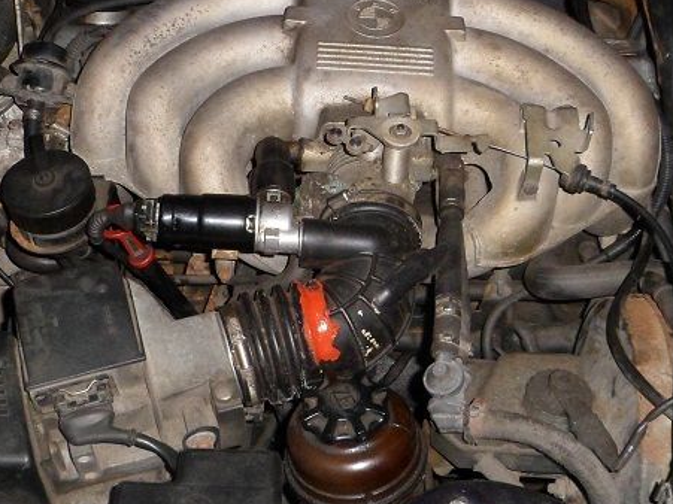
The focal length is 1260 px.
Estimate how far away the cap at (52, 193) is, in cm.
106.4
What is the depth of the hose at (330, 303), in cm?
100.4
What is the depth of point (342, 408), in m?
0.902
